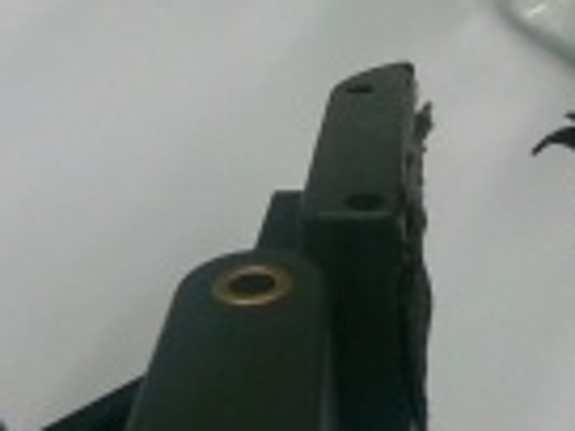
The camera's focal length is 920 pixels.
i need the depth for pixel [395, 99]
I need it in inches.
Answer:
4.1in from the camera.
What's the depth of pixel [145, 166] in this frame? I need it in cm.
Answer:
Somewhere near 21.0cm.
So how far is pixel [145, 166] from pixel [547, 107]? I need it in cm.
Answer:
Best guess: 9.5cm.
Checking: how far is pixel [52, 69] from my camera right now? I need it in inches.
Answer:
I'd say 8.7in.
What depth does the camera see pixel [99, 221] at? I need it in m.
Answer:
Pixel [99, 221] sits about 0.204m away.
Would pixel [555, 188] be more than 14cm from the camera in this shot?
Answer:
yes
